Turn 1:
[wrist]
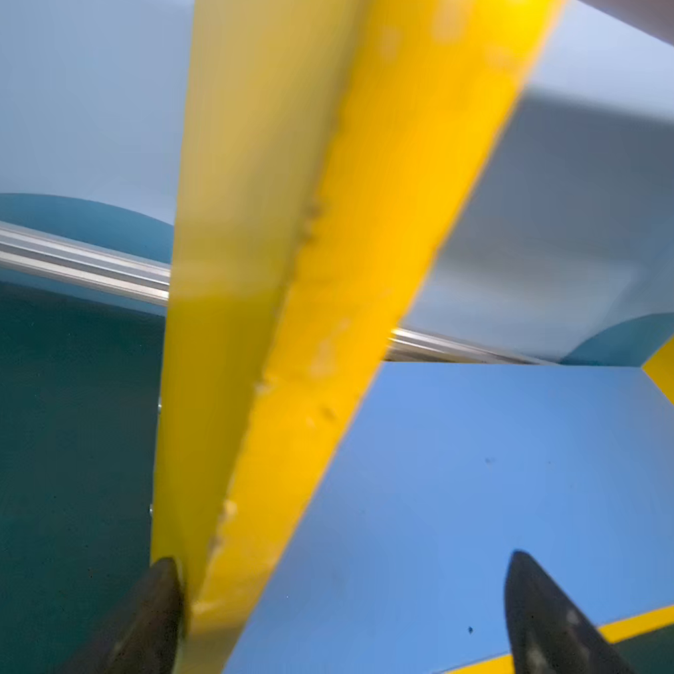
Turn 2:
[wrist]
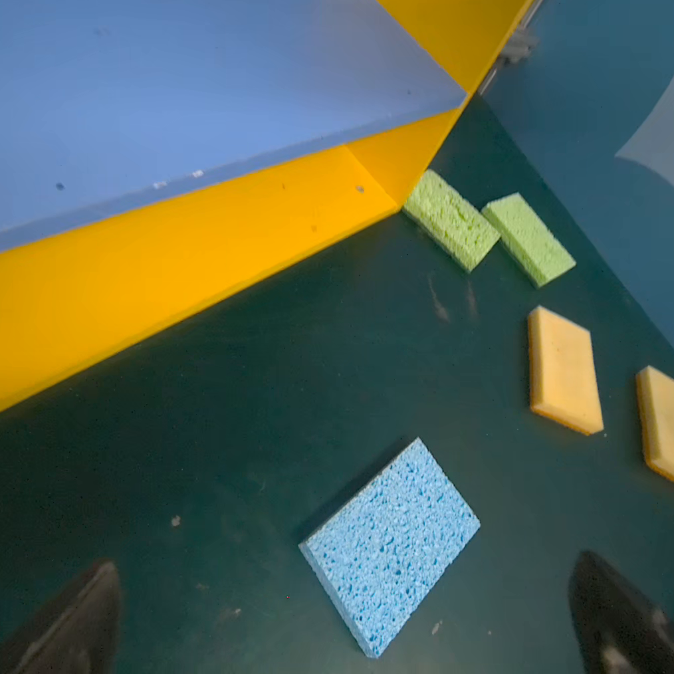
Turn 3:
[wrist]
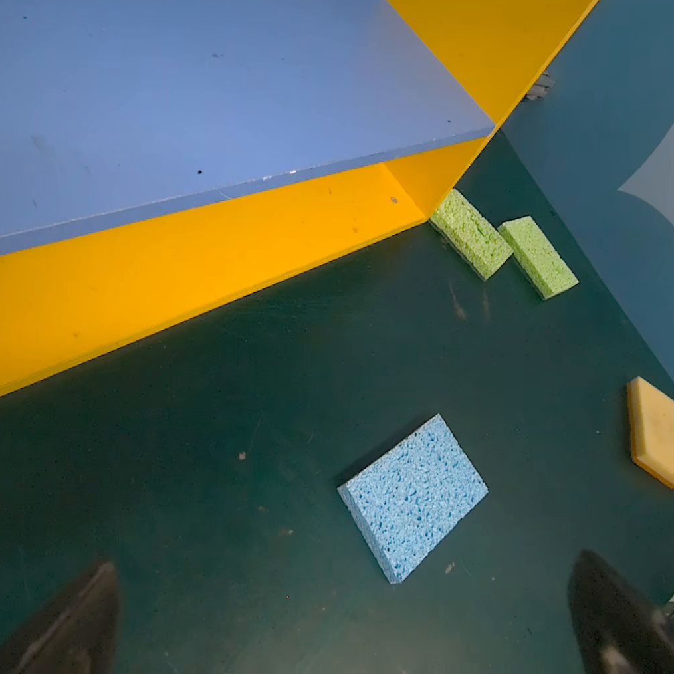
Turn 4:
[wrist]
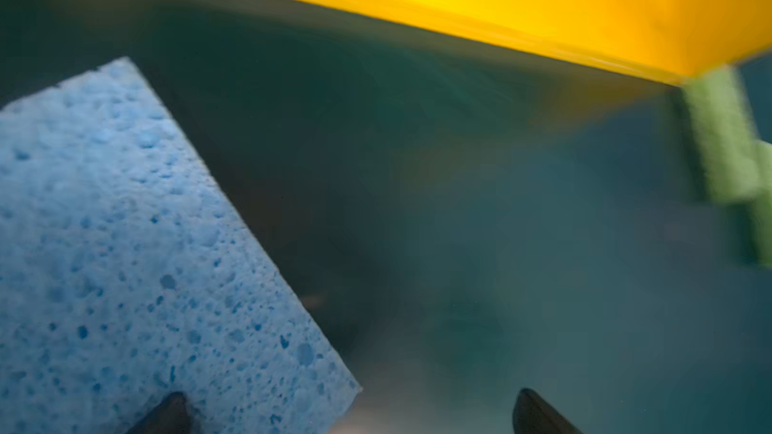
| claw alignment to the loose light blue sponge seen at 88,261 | left 6.6 centimetres, up 4.1 centimetres |
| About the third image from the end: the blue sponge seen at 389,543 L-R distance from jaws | right 3.4 centimetres |
